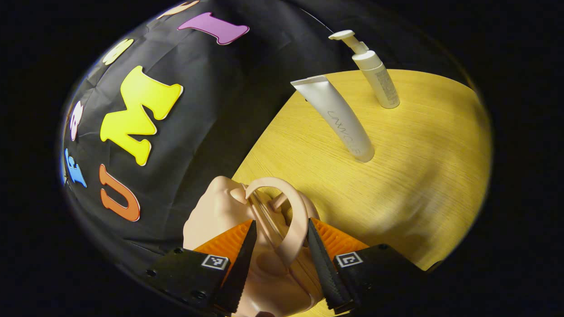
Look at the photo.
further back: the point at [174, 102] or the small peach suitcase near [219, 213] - The point at [174, 102]
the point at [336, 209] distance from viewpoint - 207 millimeters
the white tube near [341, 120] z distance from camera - 149 millimeters
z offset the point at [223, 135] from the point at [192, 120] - 69 millimeters
